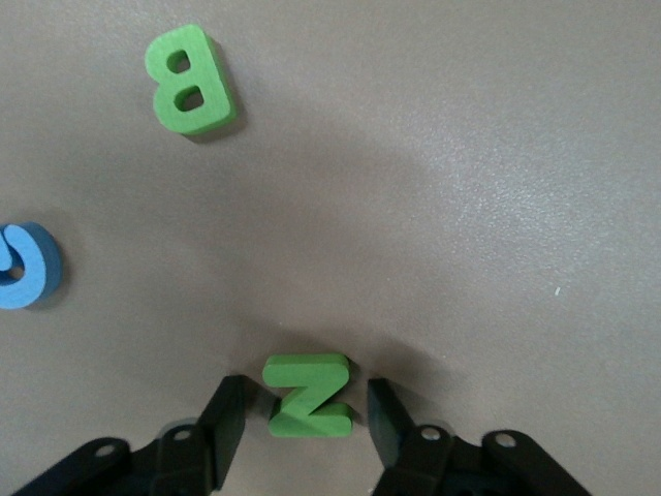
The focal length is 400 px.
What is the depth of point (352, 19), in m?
0.13
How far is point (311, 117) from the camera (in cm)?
13.6
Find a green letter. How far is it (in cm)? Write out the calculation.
Position in the image: (187, 41)
Edges: (169, 32), (202, 131)
Span in the image = sqrt((202 - 169)**2 + (131 - 32)**2) = 104 px
Actual span ~ 3.2 cm
Depth = focal length * actual span / span in the image = 400 * 3.2 / 104 = 12.3 cm
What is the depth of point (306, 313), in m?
0.15
